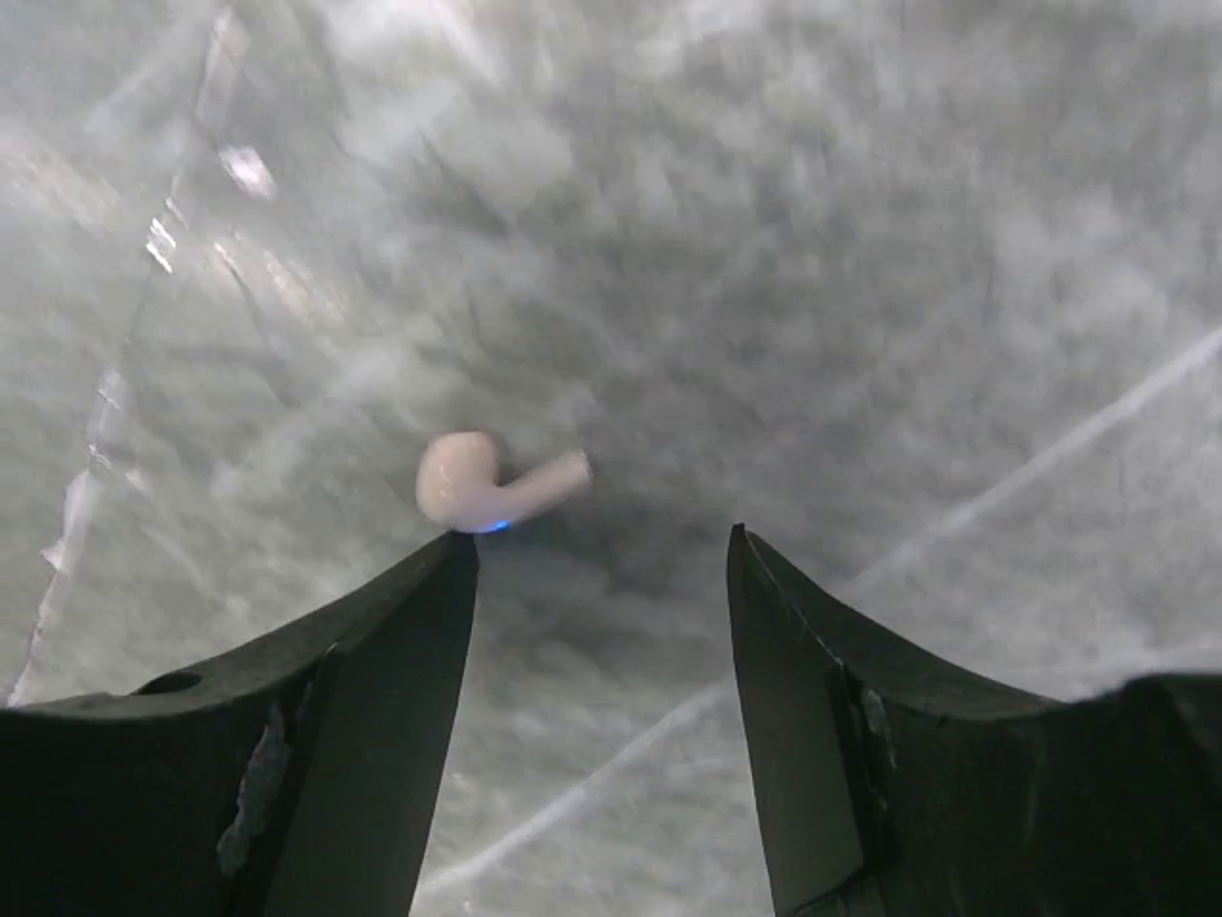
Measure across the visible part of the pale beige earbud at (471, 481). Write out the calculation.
True size: about 3.0 cm
Endpoints: (417, 472), (567, 497)
Size in pixels = sqrt((567 - 417)^2 + (497 - 472)^2) = 152 px
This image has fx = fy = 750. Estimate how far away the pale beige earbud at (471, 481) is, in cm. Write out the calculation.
Distance = focal length * true size / size in pixels = 750 * 3.0 / 152 = 14.8 cm
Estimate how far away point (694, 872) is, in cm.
19.7
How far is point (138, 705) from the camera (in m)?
0.061
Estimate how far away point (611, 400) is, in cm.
14.4
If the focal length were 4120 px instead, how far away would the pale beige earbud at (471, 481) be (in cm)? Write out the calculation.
Distance = focal length * true size / size in pixels = 4120 * 3.0 / 152 = 81.3 cm
